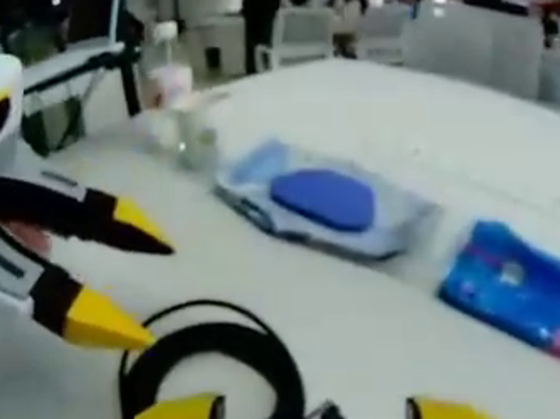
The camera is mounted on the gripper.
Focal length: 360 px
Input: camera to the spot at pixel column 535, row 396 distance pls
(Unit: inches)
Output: Approx. 6.1 in.
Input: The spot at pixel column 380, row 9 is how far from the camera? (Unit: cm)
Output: Approx. 248.6 cm.
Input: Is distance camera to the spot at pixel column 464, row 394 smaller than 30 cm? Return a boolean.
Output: True
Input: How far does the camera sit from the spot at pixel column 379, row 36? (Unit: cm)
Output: Approx. 256.5 cm.
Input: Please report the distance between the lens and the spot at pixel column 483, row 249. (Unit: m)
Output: Approx. 0.236 m.
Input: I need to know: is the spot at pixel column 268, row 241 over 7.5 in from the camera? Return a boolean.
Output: True
